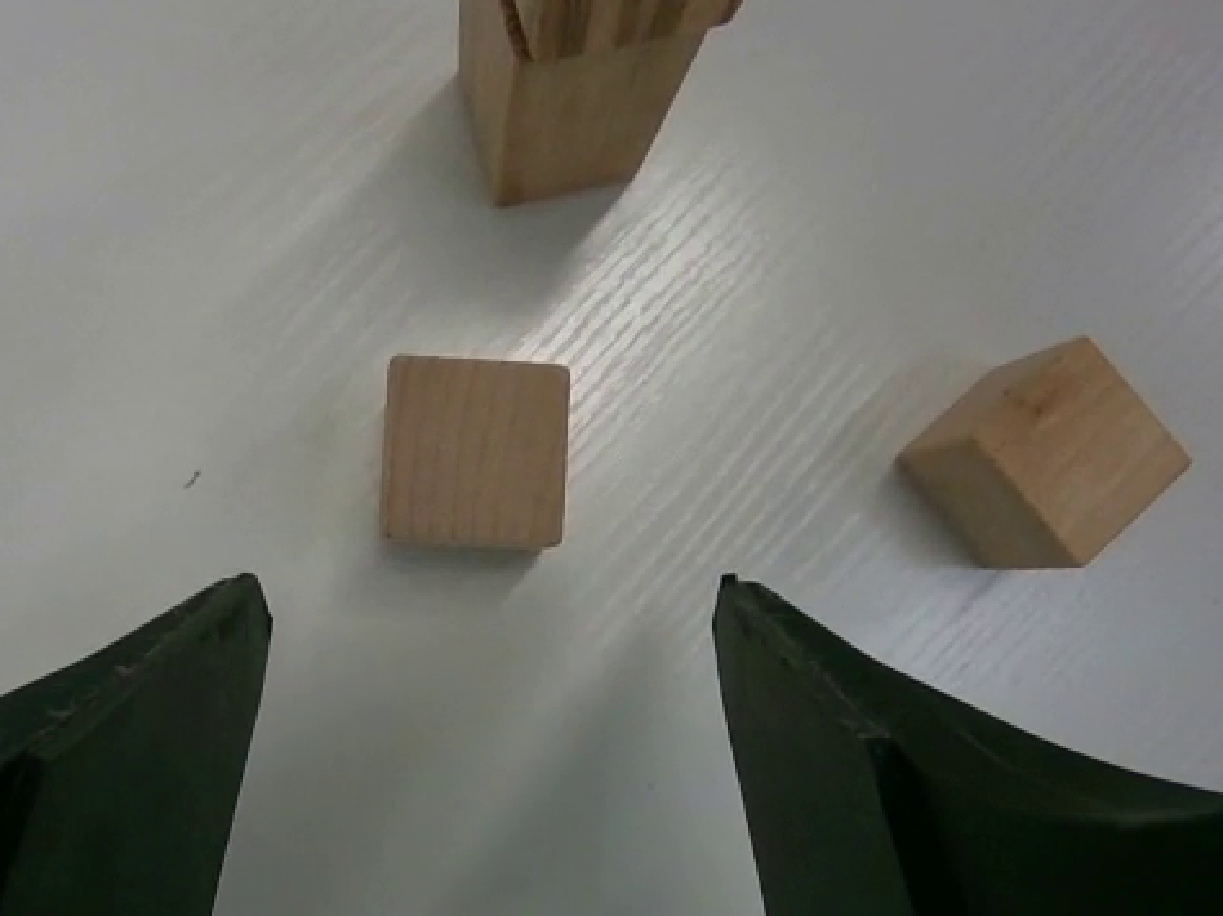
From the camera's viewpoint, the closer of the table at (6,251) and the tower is the tower.
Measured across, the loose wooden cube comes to 2.9 cm.
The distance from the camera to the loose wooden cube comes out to 16.3 cm.
